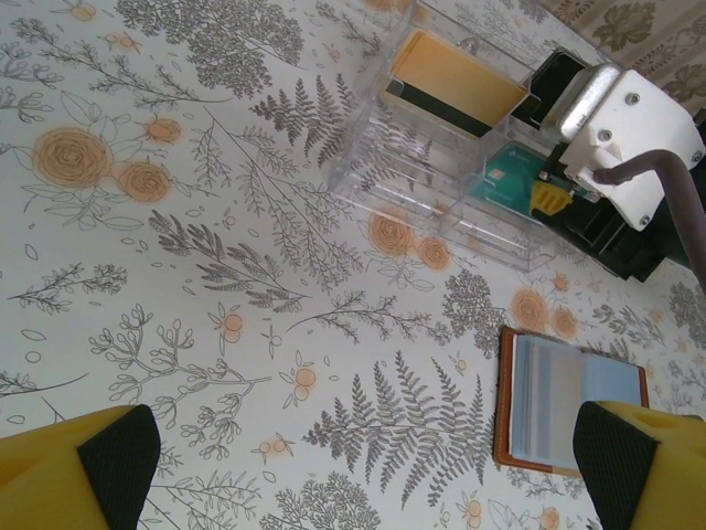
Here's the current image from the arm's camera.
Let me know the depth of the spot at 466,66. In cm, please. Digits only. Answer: 28.0
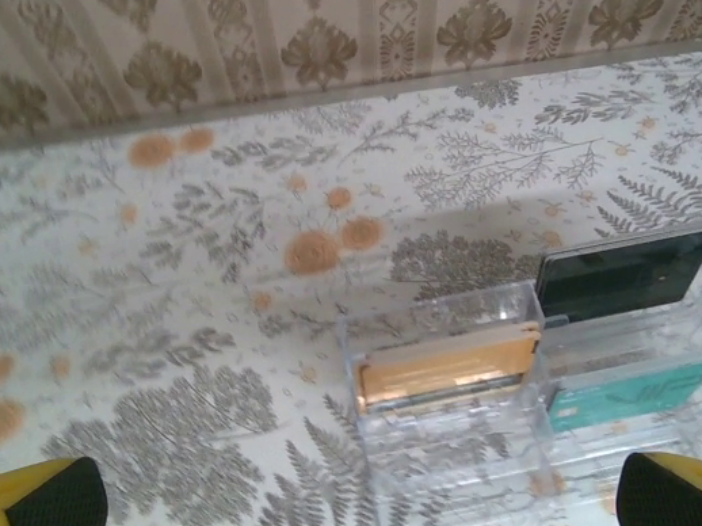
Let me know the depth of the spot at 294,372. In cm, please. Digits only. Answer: 35.2
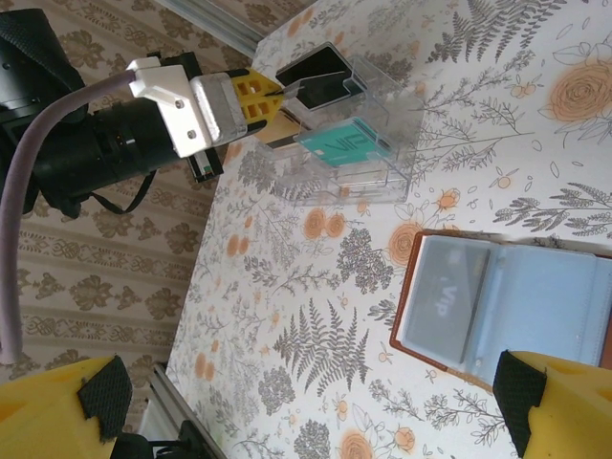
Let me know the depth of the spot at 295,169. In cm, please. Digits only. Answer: 52.9
